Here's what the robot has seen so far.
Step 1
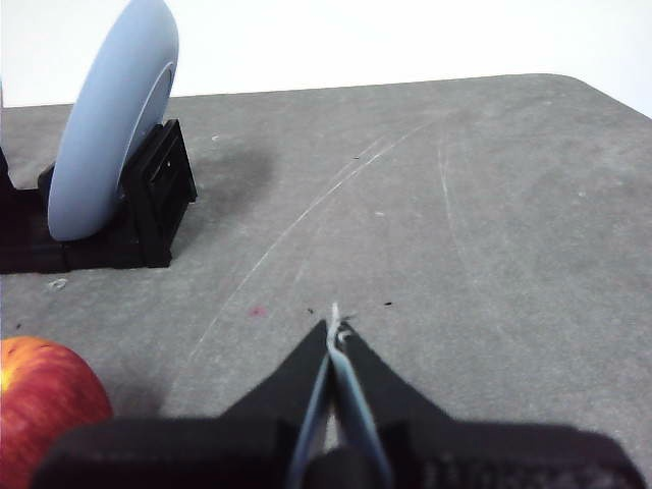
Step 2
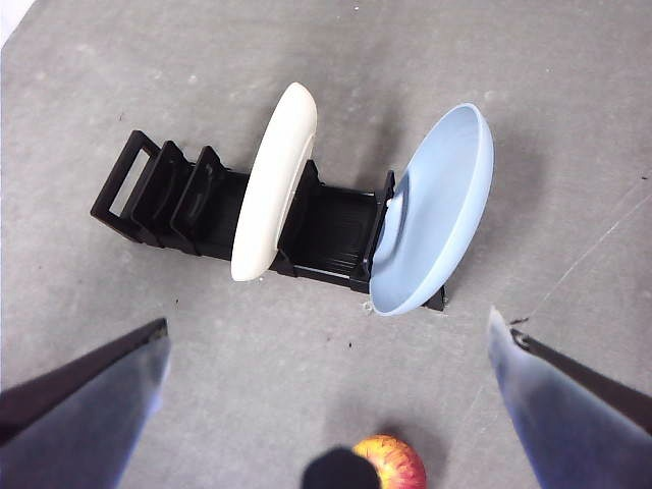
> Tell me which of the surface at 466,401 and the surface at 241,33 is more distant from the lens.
The more distant is the surface at 241,33.
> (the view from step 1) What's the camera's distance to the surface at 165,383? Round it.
It's 11 inches away.
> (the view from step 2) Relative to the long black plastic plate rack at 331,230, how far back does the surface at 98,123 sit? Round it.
The gap is 6 inches.
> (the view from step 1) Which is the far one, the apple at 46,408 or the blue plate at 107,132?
It would be the blue plate.
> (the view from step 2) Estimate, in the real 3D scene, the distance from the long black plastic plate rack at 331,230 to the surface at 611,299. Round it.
Close to 11 inches.
